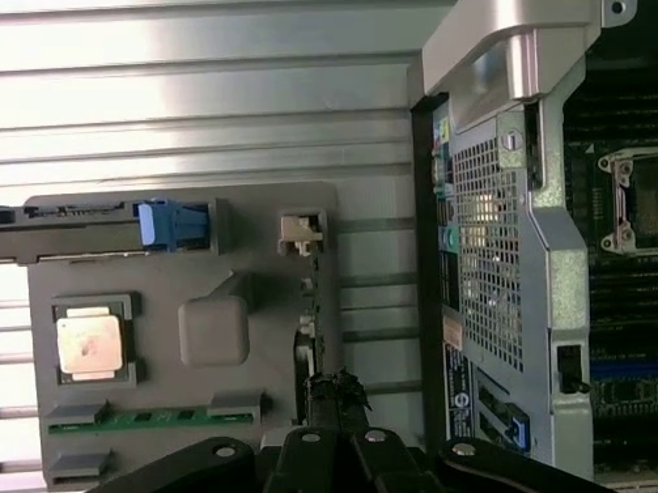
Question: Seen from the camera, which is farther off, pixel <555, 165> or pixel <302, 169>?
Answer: Checking pixel <555, 165> against pixel <302, 169>, the farther from the camera turns out to be pixel <302, 169>.

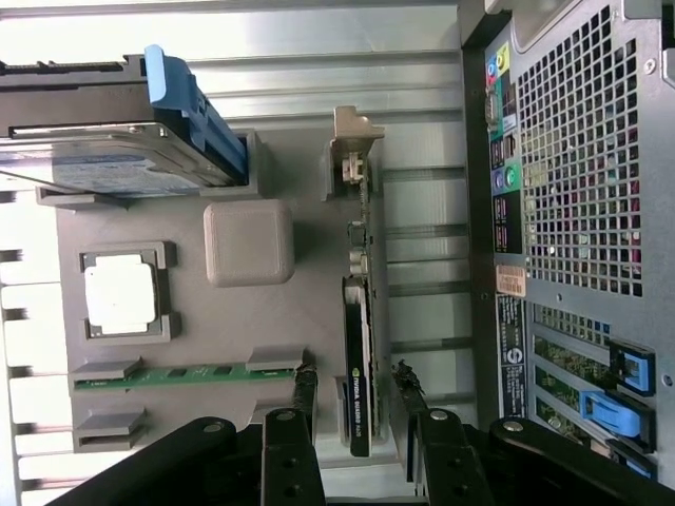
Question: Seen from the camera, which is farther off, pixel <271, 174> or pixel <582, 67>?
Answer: Checking pixel <271, 174> against pixel <582, 67>, the farther from the camera turns out to be pixel <271, 174>.

